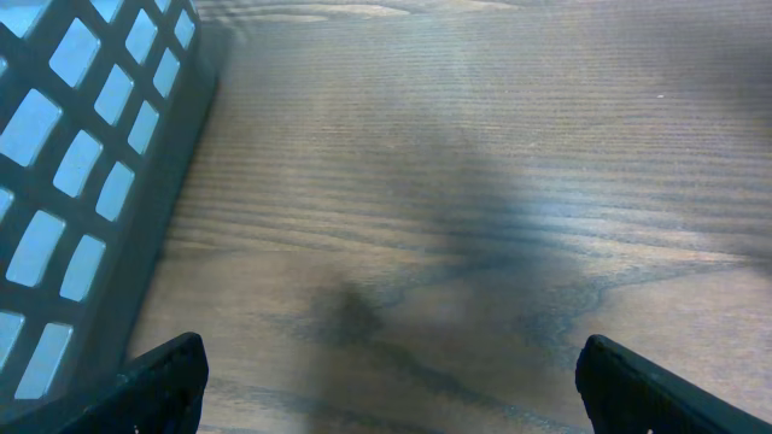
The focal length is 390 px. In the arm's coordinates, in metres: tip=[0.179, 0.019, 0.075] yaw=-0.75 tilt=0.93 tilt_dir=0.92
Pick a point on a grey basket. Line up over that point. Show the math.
Grey basket: pixel (109, 82)
Where the gripper would land: (410, 381)
Gap right in the picture ≈ -0.120 m
Gap up in the picture ≈ 0.111 m
Picture right, in the arm's axes = (cos(yaw), sin(yaw)) = (cos(-0.75), sin(-0.75)) = (0.732, -0.682)
Picture up, in the arm's axes = (-sin(yaw), cos(yaw)) = (0.682, 0.732)
Move = gap right × picture right + gap up × picture up = -0.120 × (0.732, -0.682) + 0.111 × (0.682, 0.732) = (-0.012, 0.163) m
Goal = tip + move = (0.179, 0.019) + (-0.012, 0.163) = (0.167, 0.182) m
Distance to move = √((-0.012)² + 0.163²) = 0.163 m
Lined up already (within 0.02 m)? 0.163 ≥ 0.02, so no
